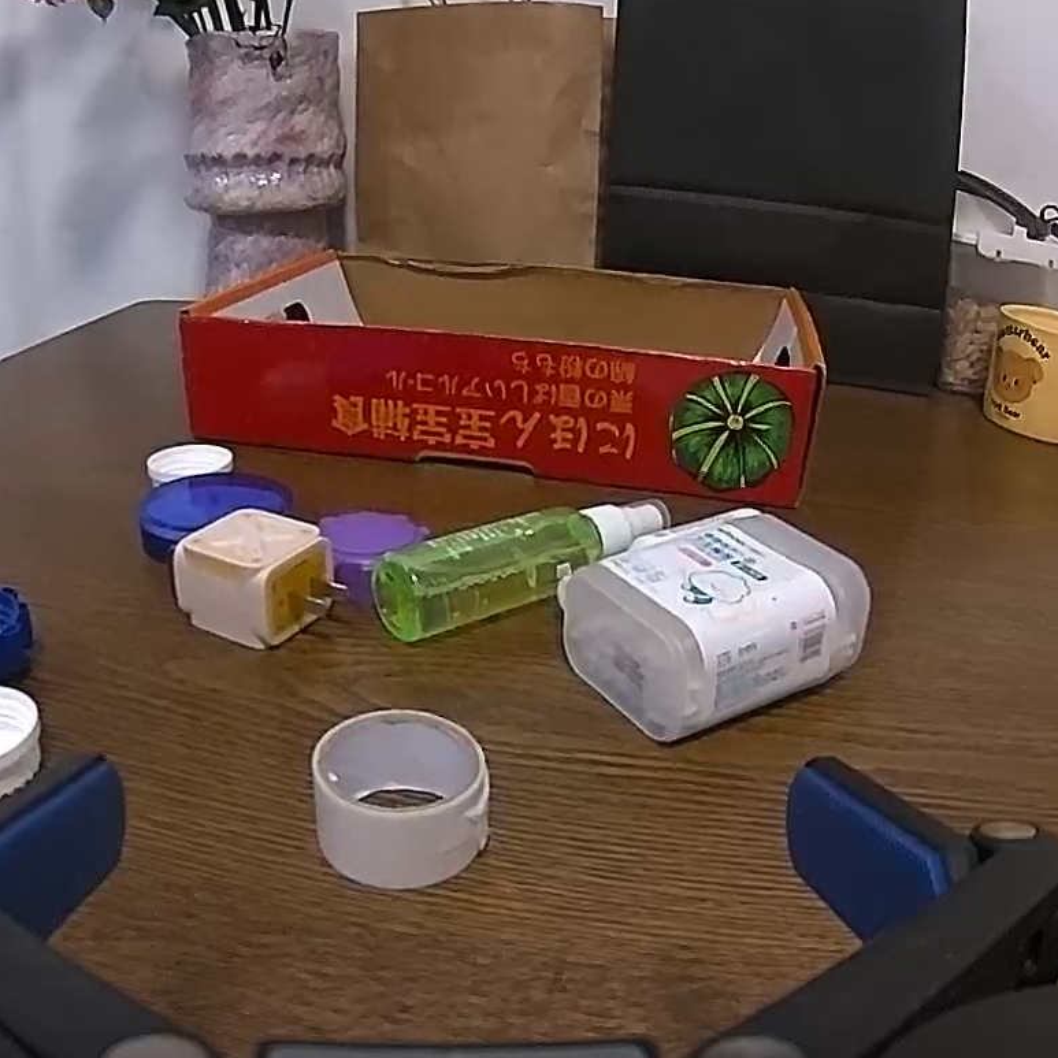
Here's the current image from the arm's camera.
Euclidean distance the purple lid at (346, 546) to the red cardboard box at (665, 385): 0.179 meters
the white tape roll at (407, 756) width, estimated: 0.043 meters
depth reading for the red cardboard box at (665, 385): 0.469 meters
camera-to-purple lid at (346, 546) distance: 0.384 meters
